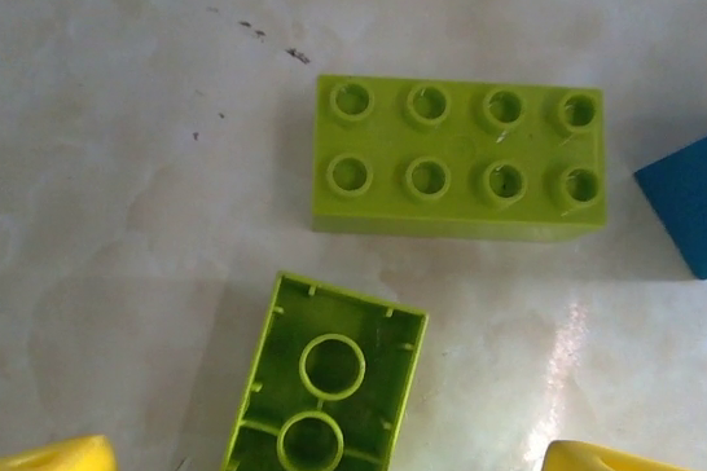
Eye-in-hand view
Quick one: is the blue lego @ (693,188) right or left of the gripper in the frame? right
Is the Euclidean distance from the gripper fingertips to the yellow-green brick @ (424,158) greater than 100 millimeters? no
